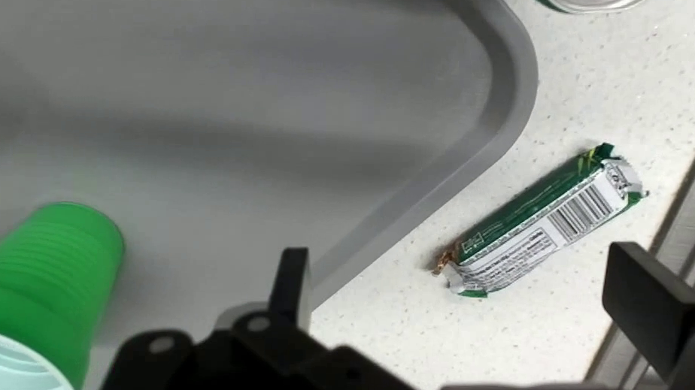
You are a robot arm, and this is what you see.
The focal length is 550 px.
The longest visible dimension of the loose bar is 133 millimetres.
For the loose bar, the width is 41 millimetres.
